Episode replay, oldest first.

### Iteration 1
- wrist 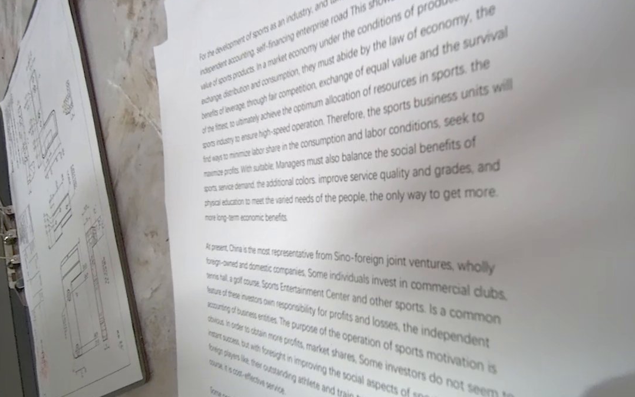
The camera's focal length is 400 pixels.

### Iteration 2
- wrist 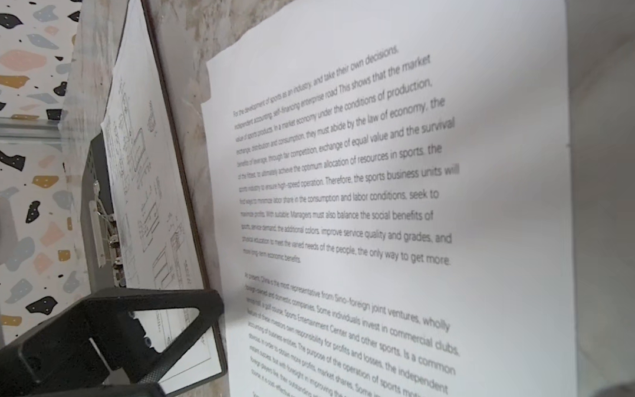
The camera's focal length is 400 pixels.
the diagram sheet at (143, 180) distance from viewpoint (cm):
38.6
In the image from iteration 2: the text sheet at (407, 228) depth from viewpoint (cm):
12.9
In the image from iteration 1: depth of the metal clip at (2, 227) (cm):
44.2
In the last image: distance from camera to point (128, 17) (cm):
38.2
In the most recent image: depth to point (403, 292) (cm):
13.1
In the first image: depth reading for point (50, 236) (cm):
36.7
